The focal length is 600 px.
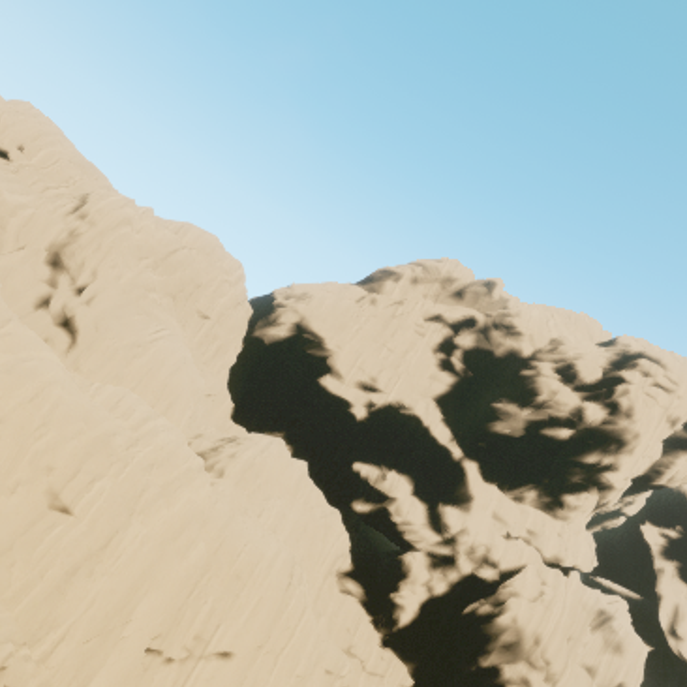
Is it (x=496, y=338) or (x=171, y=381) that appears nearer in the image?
(x=171, y=381)

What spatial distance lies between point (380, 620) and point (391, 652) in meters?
2.25

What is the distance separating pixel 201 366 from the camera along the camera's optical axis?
161ft

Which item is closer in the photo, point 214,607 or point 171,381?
point 214,607

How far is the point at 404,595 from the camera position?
43.0m

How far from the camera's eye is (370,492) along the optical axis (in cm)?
4930

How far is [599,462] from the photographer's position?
49439mm

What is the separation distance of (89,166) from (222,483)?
31.2 metres

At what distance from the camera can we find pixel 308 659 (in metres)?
34.4

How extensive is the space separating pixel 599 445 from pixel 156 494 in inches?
1449

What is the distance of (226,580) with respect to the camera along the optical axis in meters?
29.4

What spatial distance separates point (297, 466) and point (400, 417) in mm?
11499

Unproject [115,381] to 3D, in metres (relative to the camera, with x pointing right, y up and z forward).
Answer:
(-13.63, -2.37, 34.32)

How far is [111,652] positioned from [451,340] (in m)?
44.2

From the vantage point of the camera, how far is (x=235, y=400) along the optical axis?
55.6 metres

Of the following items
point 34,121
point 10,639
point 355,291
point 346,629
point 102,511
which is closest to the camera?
point 10,639

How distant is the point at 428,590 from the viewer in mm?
43671

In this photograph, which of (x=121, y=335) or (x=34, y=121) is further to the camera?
(x=34, y=121)

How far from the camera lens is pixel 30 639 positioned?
18596 mm

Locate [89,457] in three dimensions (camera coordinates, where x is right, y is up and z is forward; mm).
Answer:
(-10937, -4918, 24308)

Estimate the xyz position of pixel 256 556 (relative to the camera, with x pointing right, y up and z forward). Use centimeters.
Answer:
(-473, -1154, 3100)

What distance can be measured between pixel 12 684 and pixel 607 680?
45.2 m

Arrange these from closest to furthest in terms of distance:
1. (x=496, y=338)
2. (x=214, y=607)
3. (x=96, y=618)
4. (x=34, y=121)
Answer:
1. (x=96, y=618)
2. (x=214, y=607)
3. (x=34, y=121)
4. (x=496, y=338)
